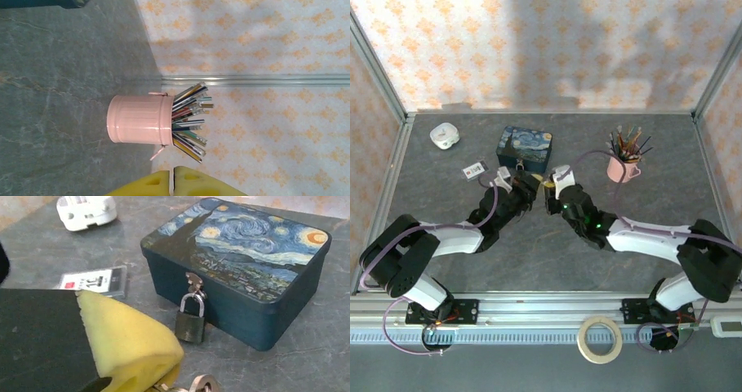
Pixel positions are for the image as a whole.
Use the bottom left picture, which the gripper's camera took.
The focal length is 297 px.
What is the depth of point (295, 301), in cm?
29.2
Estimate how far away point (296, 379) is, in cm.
27.8
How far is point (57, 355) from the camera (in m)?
0.08
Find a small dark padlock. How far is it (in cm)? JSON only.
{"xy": [191, 324], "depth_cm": 30.6}
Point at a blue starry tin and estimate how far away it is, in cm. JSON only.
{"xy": [240, 269], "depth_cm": 28.0}
